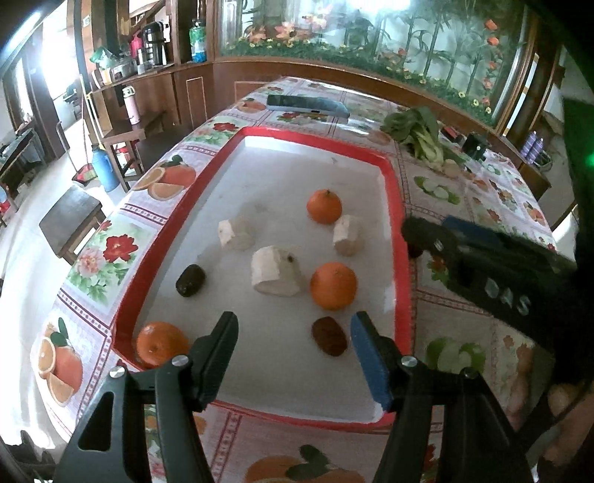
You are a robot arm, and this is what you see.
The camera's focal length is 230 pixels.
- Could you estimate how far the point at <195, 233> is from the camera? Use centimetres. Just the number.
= 19.9
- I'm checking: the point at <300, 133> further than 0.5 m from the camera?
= no
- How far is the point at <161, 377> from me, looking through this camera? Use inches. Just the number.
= 2.4
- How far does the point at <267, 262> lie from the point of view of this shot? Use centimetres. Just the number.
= 15.3
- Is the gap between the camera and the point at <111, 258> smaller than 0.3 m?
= yes
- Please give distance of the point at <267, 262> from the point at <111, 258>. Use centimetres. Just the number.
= 16.1
